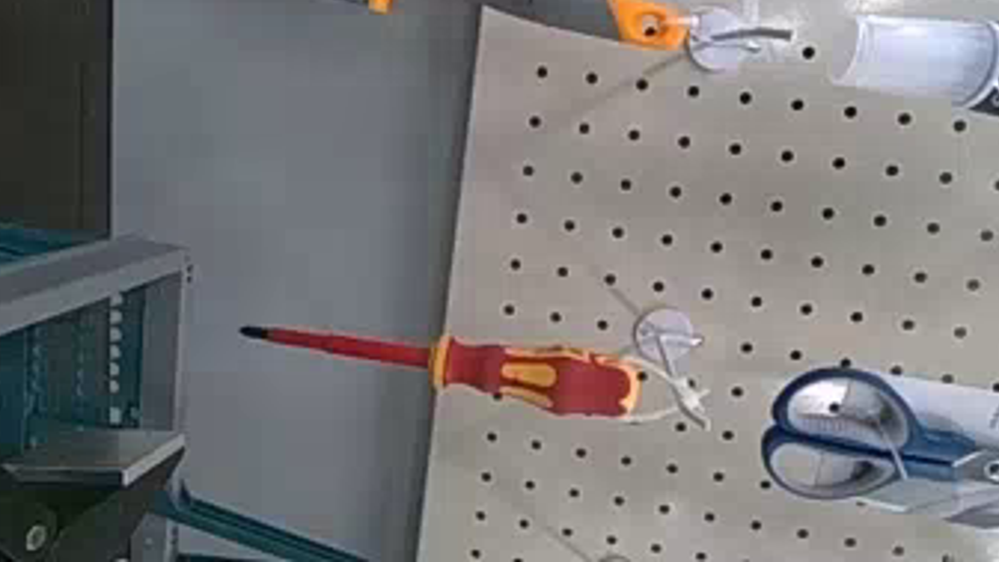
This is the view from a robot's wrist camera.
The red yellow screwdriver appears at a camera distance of 12 inches.
